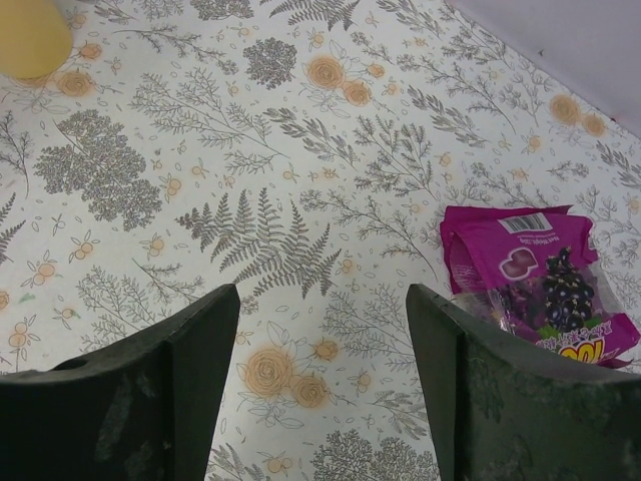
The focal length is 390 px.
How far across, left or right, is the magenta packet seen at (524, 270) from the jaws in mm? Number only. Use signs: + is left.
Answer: -171
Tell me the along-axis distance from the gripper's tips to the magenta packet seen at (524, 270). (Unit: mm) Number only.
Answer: 114
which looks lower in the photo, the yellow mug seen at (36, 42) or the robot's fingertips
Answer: the robot's fingertips
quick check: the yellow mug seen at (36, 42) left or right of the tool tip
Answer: left
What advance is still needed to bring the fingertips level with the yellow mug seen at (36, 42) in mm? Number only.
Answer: 282
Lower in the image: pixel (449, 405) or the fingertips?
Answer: pixel (449, 405)
